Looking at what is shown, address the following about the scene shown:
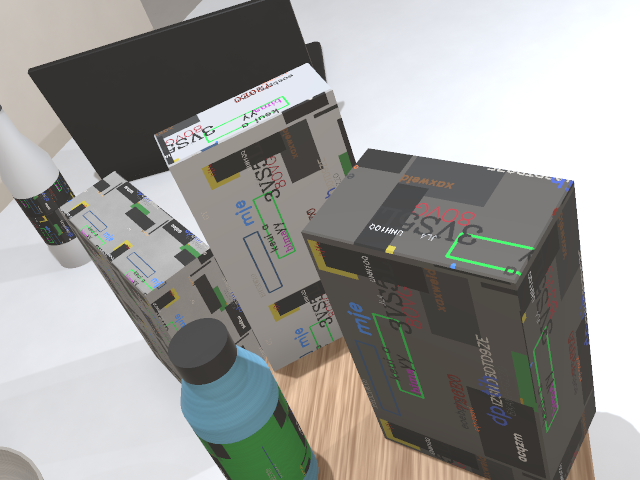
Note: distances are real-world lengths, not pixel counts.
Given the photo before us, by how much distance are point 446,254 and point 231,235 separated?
161mm

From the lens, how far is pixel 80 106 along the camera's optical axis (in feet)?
3.26

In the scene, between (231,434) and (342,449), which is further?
(342,449)

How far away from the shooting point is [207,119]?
16.75 inches

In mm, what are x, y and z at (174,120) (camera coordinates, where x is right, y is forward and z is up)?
(-186, 1026, 152)

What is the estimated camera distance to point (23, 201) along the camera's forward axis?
922mm

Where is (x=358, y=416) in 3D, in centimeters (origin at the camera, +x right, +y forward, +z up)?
(2.3, 47.1, -10.3)

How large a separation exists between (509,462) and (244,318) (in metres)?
0.31

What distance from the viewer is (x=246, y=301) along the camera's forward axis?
0.47m

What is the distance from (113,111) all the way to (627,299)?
64.1 cm

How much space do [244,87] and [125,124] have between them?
0.16m

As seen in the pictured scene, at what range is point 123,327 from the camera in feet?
2.91

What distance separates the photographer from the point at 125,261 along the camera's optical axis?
2.038 feet

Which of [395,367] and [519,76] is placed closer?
[395,367]

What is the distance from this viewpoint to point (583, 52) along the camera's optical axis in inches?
40.09

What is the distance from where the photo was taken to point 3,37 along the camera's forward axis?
4.480 feet

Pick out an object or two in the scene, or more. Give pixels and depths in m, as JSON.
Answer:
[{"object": "laptop", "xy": [169, 80], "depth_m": 0.979}, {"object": "box", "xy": [266, 201], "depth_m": 0.437}]

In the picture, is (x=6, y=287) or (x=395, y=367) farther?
(x=6, y=287)
